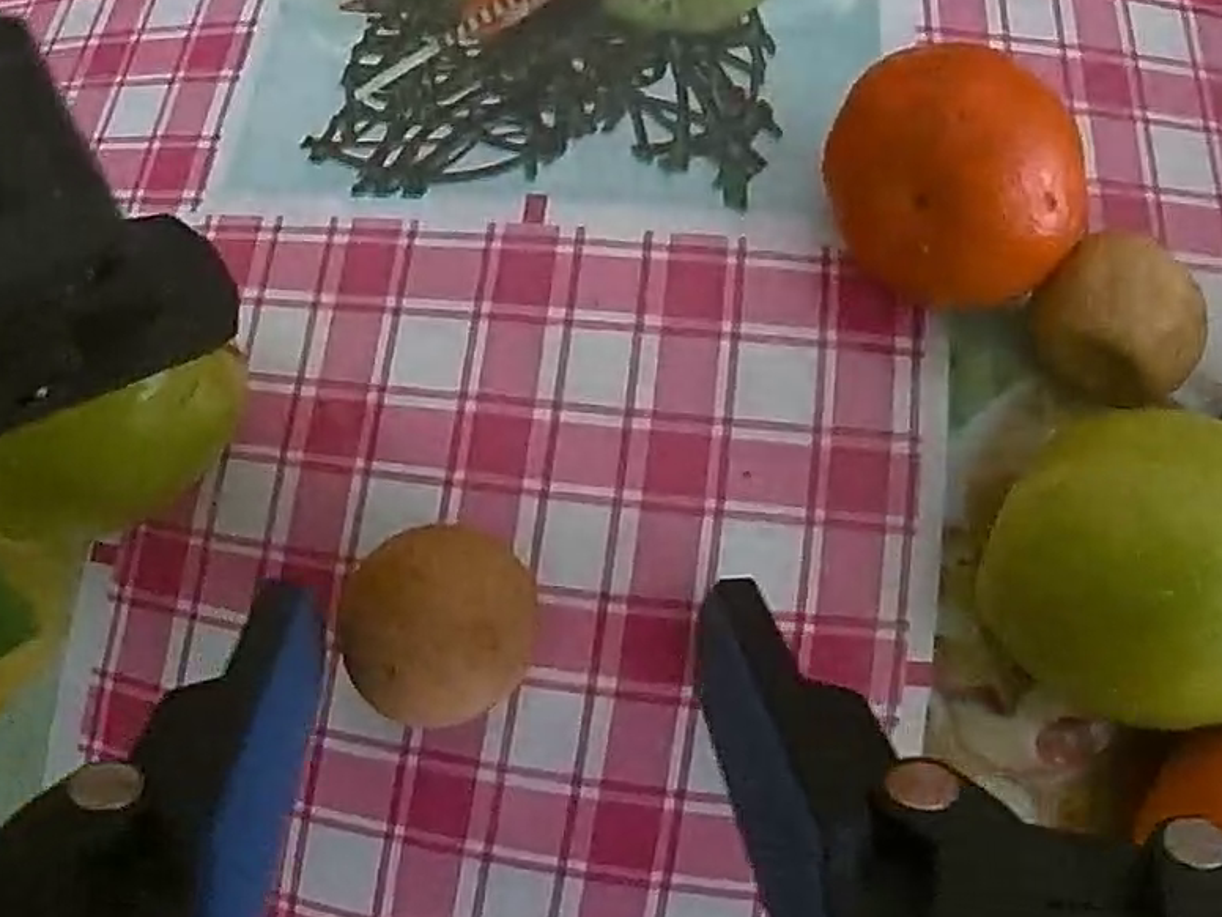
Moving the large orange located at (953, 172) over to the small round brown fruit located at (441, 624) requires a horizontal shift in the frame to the left.
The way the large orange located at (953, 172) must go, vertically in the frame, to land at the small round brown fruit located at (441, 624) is down.
